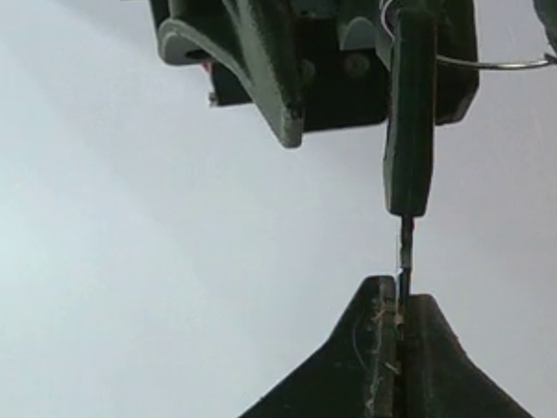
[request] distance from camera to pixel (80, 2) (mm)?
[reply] The camera is 918 millimeters from pixel (80, 2).
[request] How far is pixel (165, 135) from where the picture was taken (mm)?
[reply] Depth: 853 millimeters.
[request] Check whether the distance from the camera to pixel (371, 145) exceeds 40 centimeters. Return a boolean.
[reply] true
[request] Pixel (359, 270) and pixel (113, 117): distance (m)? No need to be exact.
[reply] I get 0.32 meters.
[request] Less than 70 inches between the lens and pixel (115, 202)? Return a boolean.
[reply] true
